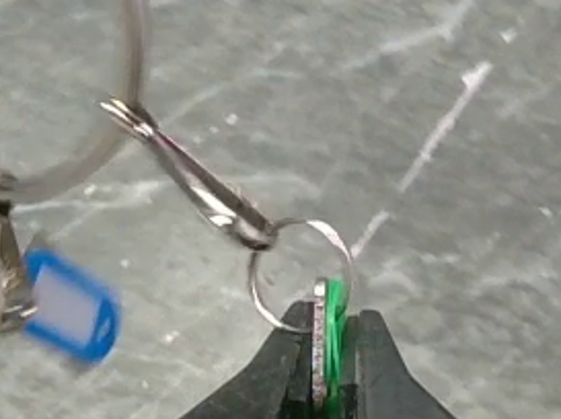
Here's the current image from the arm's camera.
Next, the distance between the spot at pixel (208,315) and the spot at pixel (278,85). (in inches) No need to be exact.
5 in

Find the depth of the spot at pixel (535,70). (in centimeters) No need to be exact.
44 cm

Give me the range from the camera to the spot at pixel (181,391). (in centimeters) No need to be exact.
37 cm

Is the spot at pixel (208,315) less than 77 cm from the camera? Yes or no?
yes

